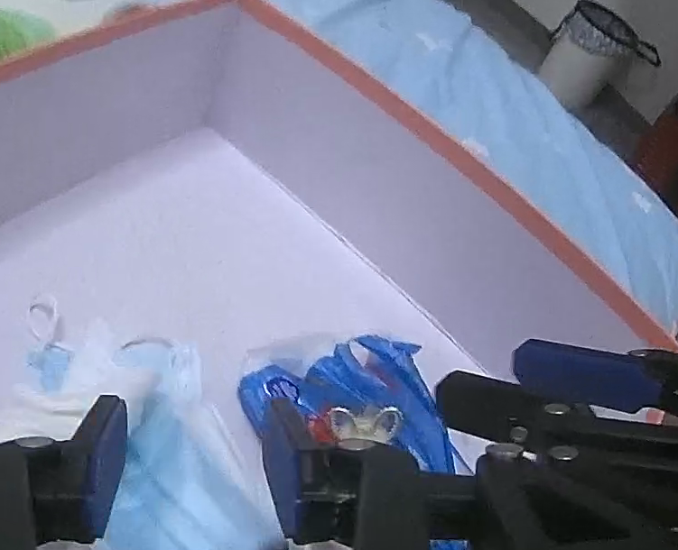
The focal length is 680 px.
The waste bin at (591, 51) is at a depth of 183.5 centimetres.
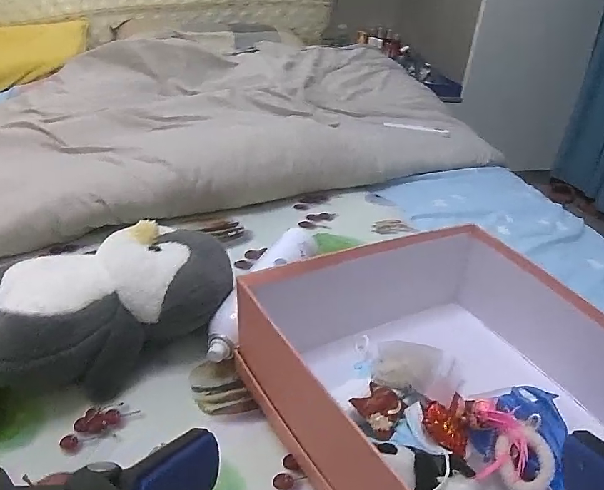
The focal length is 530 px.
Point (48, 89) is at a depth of 113.8 centimetres.
